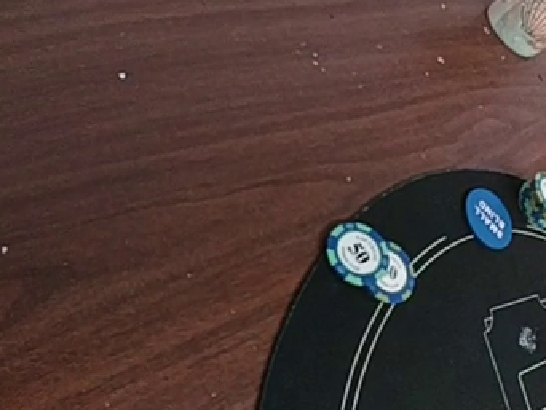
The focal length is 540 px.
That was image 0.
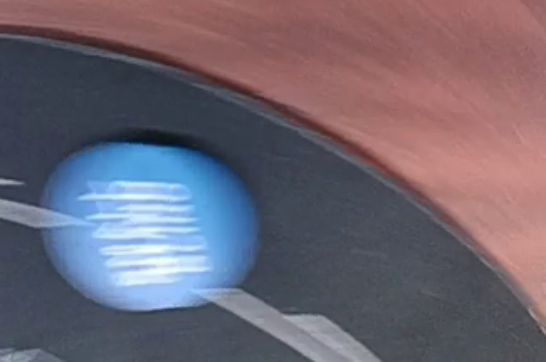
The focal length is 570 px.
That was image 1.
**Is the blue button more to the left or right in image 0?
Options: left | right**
right

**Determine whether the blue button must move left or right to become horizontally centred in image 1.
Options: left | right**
right

